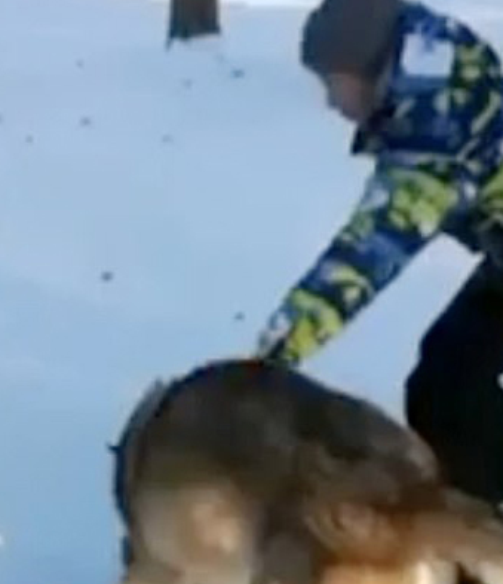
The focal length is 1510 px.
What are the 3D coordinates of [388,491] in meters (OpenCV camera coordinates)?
(0.25, 0.37, 2.78)

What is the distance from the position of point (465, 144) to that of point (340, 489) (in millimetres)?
748

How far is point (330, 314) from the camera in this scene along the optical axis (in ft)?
9.87

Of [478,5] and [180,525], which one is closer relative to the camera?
[180,525]

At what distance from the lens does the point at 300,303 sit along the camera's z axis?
9.93 ft

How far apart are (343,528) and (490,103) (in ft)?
3.02

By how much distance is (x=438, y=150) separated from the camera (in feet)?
9.86

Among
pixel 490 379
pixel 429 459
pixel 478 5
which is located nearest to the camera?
pixel 429 459

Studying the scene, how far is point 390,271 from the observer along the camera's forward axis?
303cm

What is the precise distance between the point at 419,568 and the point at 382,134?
2.78 ft

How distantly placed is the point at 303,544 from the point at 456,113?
35.3 inches

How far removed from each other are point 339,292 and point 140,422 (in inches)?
22.9

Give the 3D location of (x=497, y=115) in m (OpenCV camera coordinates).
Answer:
(0.50, -0.36, 3.11)

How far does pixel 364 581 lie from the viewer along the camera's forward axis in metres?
2.80

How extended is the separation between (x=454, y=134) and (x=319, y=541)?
0.85 m

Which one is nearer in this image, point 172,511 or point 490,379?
point 172,511

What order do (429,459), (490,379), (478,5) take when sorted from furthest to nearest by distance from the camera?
(478,5), (490,379), (429,459)

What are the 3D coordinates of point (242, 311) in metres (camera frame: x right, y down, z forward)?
(-0.03, 0.07, 5.72)

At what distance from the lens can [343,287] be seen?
119 inches

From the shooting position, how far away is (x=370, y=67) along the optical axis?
2.93m

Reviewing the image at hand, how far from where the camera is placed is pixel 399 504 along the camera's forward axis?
2.76 m

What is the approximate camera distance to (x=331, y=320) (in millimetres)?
3010
